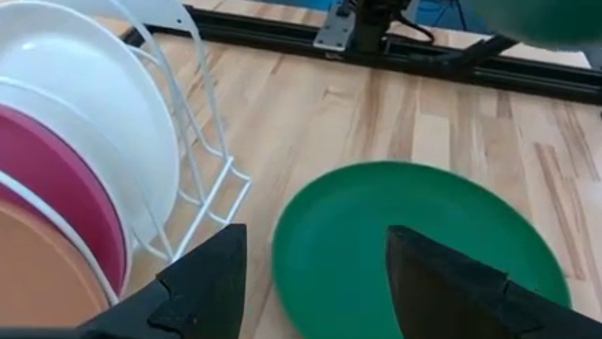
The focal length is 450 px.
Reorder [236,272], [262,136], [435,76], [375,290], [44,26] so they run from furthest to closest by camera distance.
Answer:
[435,76] > [262,136] > [375,290] > [44,26] > [236,272]

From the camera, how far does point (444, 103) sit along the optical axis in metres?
0.654

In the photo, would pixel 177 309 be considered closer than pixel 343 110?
Yes

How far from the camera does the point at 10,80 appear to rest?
12.37 inches

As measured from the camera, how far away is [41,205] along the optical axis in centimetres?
26.5

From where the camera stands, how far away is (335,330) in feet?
1.216

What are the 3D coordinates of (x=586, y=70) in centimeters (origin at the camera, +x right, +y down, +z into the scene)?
(43.4, -15.1, 69.7)

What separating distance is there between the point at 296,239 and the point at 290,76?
33.0 centimetres

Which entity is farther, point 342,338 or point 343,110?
point 343,110

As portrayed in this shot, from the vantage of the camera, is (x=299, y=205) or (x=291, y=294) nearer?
(x=291, y=294)

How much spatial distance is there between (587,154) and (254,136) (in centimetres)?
42.8

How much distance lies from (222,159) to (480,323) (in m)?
0.485

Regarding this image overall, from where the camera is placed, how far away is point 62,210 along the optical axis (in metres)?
0.298

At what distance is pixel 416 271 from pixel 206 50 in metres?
0.702

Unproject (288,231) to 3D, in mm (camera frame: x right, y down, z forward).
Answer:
(-13, 60, 432)

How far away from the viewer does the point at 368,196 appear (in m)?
0.484

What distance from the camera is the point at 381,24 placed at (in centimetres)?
67.2

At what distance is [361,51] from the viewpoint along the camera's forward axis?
2.331 feet

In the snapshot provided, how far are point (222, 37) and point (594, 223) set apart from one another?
0.589 m

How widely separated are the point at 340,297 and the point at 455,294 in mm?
336

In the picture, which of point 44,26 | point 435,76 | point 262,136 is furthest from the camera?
point 435,76

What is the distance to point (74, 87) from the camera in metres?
0.340

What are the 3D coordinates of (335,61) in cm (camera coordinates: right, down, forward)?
(5.4, -17.5, 72.4)
